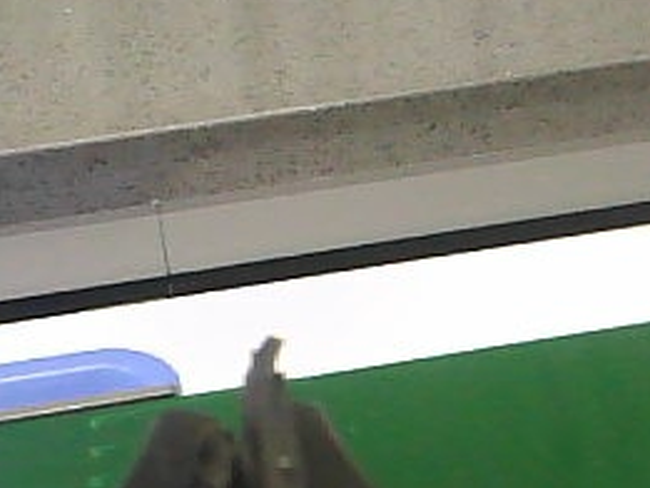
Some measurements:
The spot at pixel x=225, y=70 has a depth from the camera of 63 cm.
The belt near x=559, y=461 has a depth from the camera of 39 cm.
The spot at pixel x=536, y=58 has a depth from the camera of 60 cm.
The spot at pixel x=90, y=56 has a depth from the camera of 66 cm.
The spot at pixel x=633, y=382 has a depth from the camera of 42 cm.
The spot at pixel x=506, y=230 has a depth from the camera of 64 cm.
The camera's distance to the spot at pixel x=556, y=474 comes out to 39 cm.
